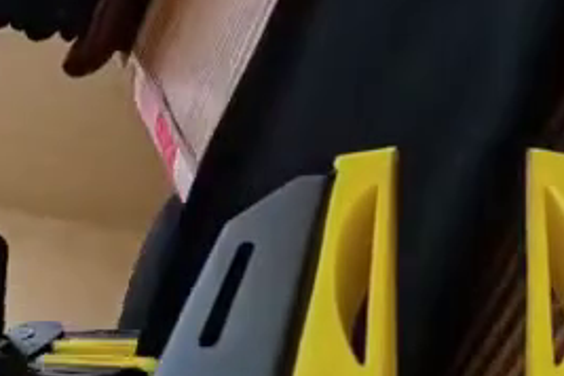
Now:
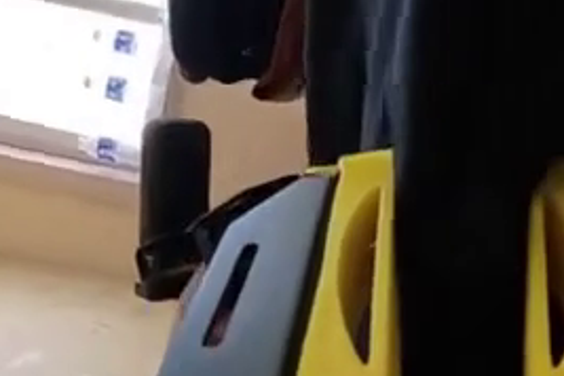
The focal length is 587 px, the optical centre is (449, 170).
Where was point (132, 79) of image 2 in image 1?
out of view
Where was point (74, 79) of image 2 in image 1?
out of view
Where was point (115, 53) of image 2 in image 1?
out of view
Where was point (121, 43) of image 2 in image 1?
out of view
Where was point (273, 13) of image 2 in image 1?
out of view
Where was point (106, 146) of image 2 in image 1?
out of view
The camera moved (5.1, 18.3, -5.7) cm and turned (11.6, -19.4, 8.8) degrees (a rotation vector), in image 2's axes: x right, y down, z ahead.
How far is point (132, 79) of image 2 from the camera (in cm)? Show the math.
Match in image 1: out of view, so can't triangulate
Estimated depth ≈ 168.8 cm
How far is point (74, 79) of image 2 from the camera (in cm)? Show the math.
Match in image 1: out of view, so can't triangulate
Estimated depth ≈ 163.5 cm
